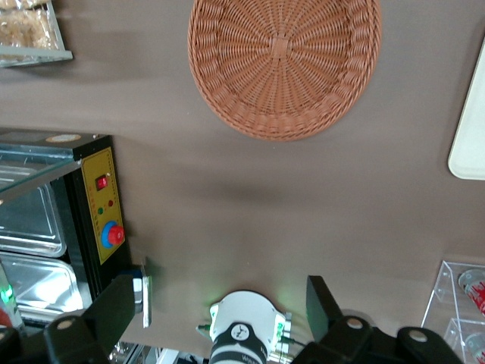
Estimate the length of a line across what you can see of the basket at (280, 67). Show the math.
Real span ~ 28.6 cm
Edge pixels: (191, 70), (373, 70)
Span in the image = 373 - 191 = 182 px
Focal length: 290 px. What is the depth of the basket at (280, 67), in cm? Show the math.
Depth = focal length * real span / span in the image = 290 * 28.6 / 182 = 45.6 cm
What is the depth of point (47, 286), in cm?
69.8
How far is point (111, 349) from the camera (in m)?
0.12
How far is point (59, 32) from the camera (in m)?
0.54
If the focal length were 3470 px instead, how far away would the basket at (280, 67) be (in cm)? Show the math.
Depth = focal length * real span / span in the image = 3470 * 28.6 / 182 = 545.3 cm
